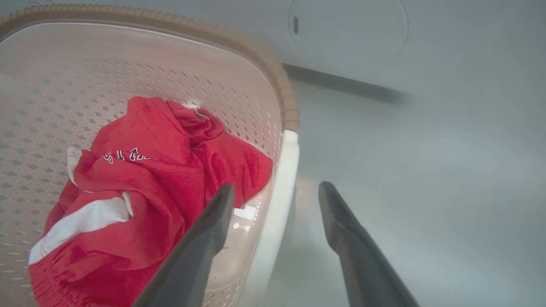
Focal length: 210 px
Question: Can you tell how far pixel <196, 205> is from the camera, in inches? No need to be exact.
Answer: about 7 inches

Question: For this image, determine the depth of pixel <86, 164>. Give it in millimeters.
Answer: about 192 millimeters

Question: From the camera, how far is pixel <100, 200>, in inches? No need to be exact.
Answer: about 6 inches

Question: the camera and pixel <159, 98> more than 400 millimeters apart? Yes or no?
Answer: no

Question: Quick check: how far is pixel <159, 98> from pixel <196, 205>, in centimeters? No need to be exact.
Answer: about 11 centimeters

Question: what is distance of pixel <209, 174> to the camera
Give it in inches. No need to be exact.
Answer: about 8 inches

